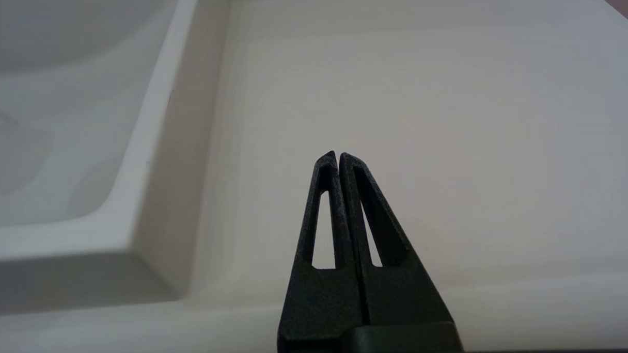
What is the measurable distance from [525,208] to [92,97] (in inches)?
15.93

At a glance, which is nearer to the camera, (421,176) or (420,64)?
(421,176)

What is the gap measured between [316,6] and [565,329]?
35.8 centimetres

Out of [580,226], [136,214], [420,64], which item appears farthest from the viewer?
[420,64]

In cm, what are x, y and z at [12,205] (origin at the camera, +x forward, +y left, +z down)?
(27.1, 24.7, 2.4)

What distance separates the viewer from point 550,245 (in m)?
0.199

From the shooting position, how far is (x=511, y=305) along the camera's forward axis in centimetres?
18.1

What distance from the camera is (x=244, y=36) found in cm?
34.7

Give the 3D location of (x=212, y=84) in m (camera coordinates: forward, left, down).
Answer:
(0.285, 0.087, -0.079)

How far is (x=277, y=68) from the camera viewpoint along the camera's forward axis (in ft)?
1.017

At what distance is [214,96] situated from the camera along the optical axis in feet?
0.948

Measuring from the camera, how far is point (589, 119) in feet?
0.832

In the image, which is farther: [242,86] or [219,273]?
[242,86]

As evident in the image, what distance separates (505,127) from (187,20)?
25.6 centimetres

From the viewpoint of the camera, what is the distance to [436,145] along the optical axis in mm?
249

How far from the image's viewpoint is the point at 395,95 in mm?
282

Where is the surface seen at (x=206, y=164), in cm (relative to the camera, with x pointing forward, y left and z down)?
(25.5, 8.2, -0.9)

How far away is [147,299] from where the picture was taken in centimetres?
19.5

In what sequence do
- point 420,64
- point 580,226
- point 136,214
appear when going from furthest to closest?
1. point 420,64
2. point 580,226
3. point 136,214

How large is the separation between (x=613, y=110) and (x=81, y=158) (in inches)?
17.47

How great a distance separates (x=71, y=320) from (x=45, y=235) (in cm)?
7.4

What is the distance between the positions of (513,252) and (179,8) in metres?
0.292

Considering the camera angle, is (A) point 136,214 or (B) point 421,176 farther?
(B) point 421,176
